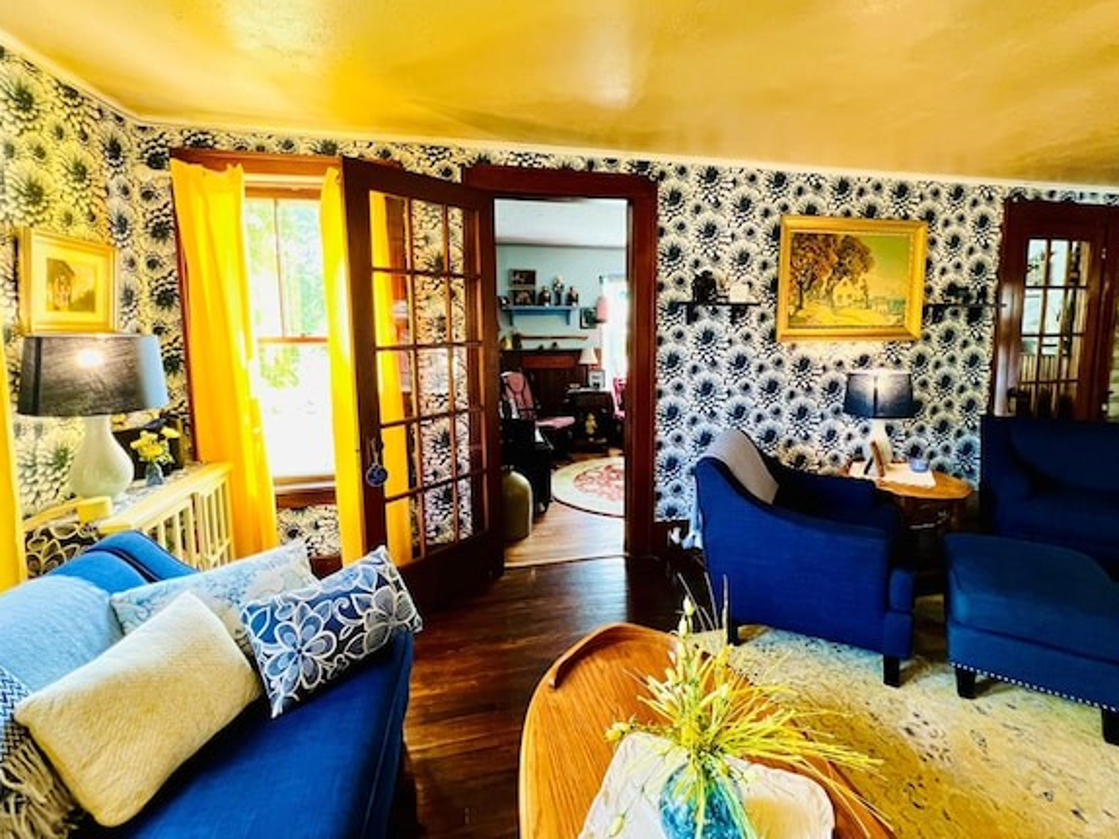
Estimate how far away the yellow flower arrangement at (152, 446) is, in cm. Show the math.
Opposite edges: (135, 438), (179, 438)
Physical size ~ 18.6 cm
Size in the image = 179 - 135 = 44 px
Focal length ~ 530 px
Depth = focal length * physical size / size in the image = 530 * 18.6 / 44 = 224.0 cm
